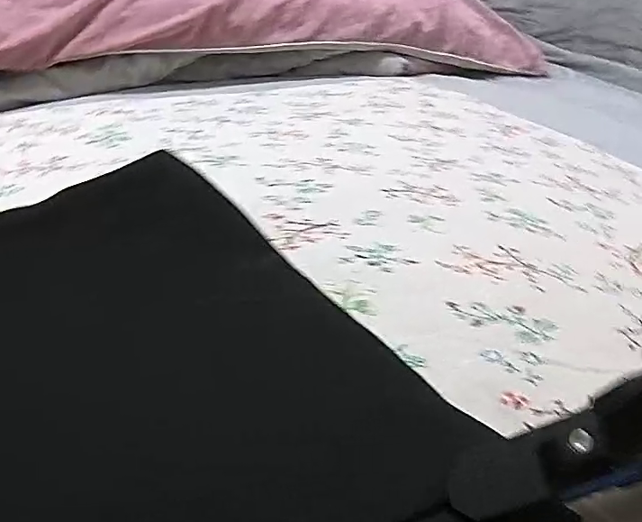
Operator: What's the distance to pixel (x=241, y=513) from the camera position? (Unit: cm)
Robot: 16.3 centimetres
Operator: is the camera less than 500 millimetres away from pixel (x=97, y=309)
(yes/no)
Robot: yes
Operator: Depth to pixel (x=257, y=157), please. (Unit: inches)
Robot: 19.8 inches
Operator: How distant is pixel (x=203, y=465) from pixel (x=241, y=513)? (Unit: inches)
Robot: 0.8 inches
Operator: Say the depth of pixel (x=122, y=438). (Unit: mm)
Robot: 184 millimetres
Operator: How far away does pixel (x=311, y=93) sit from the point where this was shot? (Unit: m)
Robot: 0.788 metres
